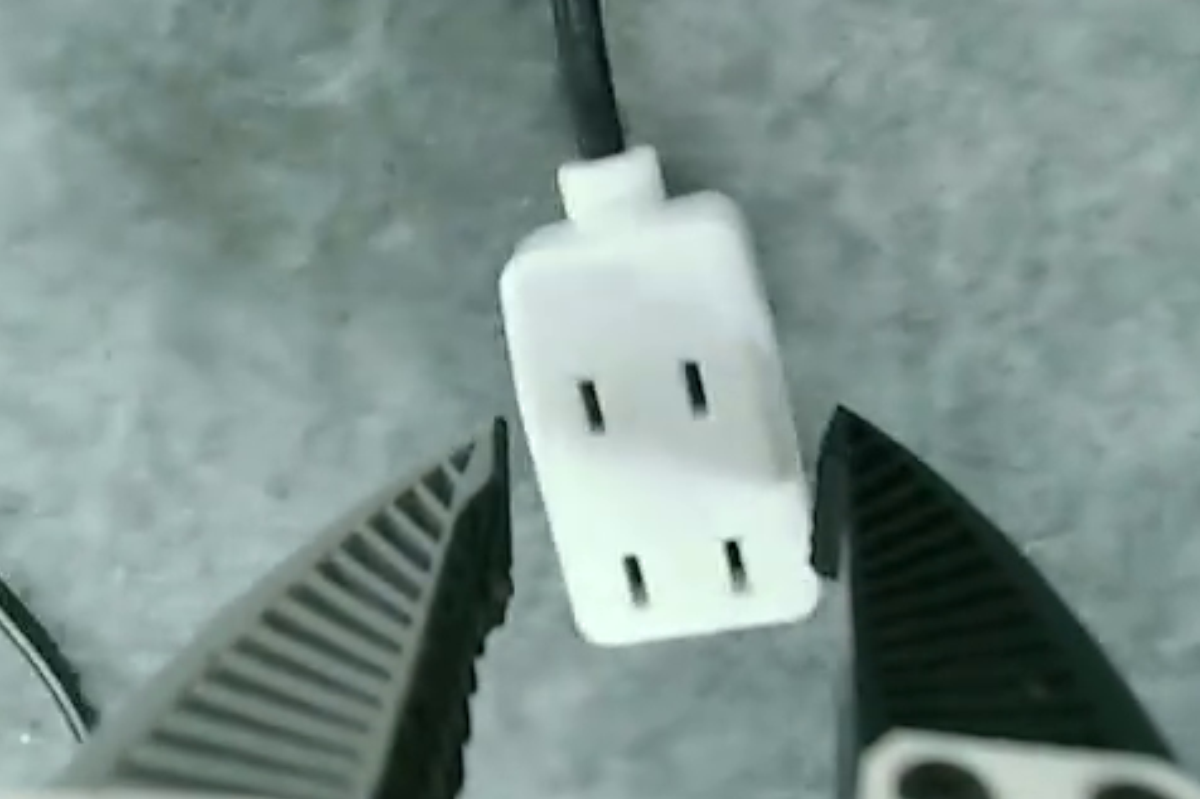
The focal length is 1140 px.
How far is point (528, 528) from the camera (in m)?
0.150
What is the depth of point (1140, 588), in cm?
14.9
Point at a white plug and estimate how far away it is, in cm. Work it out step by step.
Location: (654, 409)
Edges: (604, 161), (700, 632)
Size in pixels = sqrt((700 - 604)^2 + (632 - 161)^2) = 481 px
True size ≈ 5.0 cm
Distance from the camera = focal length * true size / size in pixels = 1140 * 5.0 / 481 = 11.9 cm
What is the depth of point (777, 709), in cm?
16.0
